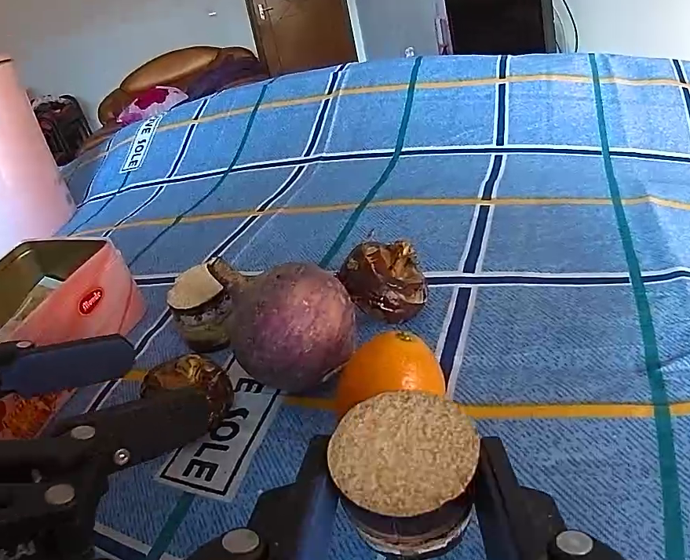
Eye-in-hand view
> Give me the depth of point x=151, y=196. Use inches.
17.1 in
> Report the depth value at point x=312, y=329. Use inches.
6.4 in
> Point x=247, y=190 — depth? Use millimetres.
378 mm
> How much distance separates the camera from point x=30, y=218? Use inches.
16.9 in
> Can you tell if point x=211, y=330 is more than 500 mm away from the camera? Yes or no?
no
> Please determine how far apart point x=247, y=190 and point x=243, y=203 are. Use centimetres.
2.5 cm
